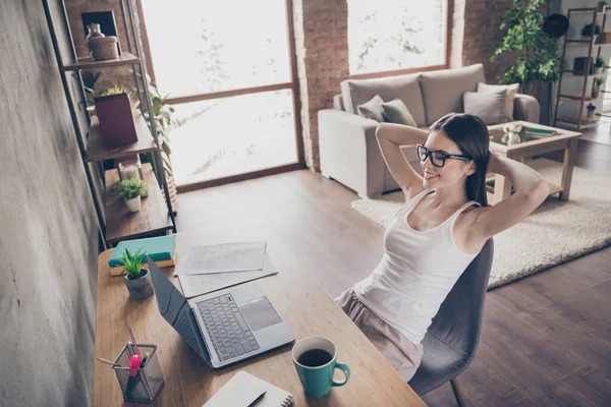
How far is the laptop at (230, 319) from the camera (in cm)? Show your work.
Edges: (149, 257), (245, 360)
Actual size ≈ 36.0 cm
Apparent size = √((245 - 149)² + (360 - 257)²) = 141 px
Focal length ≈ 450 px
Distance = focal length × actual size / apparent size = 450 × 36.0 / 141 = 114.9 cm
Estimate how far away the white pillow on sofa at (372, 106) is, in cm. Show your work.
Edges: (356, 108), (383, 108)
Actual size ≈ 23.5 cm
Apparent size = 383 - 356 = 27 px
Distance = focal length × actual size / apparent size = 450 × 23.5 / 27 = 391.7 cm
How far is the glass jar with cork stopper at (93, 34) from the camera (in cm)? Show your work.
Edges: (95, 22), (94, 59)
Actual size ≈ 16.3 cm
Apparent size = √((95 - 94)² + (59 - 22)²) = 37 px
Distance = focal length × actual size / apparent size = 450 × 16.3 / 37 = 198.2 cm
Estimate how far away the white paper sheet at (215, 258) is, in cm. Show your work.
Edges: (178, 262), (264, 256)
Actual size ≈ 28.9 cm
Apparent size = √((264 - 178)² + (262 - 256)²) = 86 px
Distance = focal length × actual size / apparent size = 450 × 28.9 / 86 = 151.2 cm
